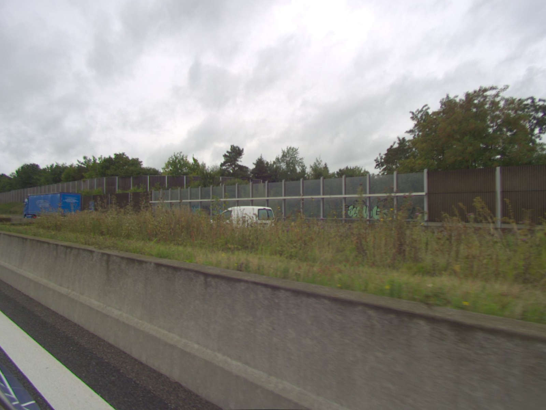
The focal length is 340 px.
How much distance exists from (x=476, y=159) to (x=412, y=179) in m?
6.09

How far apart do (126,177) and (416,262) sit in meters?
80.4

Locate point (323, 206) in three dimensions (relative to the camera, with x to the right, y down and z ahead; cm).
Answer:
(407, 12, 2769)

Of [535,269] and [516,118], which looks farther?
[516,118]

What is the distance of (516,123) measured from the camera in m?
25.8

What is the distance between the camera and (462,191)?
2085 cm

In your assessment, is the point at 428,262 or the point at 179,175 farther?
the point at 179,175

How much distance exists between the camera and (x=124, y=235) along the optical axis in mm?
7835

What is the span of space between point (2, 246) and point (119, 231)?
2439 millimetres

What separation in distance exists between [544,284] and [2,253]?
9311mm

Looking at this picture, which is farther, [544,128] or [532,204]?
[544,128]

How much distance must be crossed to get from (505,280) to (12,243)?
27.6 ft

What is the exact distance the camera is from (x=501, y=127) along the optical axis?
26174 millimetres

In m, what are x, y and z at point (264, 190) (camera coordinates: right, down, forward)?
(-0.79, -1.27, 31.33)

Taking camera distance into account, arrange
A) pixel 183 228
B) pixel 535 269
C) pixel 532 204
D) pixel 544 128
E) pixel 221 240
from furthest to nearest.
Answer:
pixel 544 128
pixel 532 204
pixel 183 228
pixel 221 240
pixel 535 269

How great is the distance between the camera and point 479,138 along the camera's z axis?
2699 cm

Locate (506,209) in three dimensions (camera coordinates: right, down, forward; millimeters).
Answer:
(13194, 236, 19391)

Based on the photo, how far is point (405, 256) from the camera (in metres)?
4.10

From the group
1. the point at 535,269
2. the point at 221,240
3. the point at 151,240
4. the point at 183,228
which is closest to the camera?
the point at 535,269

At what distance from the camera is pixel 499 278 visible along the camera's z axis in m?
3.02

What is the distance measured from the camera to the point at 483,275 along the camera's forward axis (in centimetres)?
311

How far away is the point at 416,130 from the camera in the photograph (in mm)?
39509

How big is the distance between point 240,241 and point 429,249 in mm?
2873
